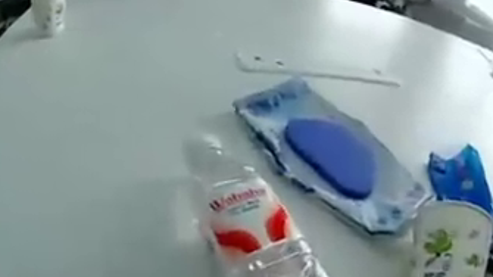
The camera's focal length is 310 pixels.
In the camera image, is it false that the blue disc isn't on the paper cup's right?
yes
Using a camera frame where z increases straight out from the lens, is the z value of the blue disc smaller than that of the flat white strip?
yes
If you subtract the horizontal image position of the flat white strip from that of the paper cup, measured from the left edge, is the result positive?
no
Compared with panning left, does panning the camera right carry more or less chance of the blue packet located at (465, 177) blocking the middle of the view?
more
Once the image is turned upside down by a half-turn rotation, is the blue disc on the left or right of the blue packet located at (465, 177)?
right
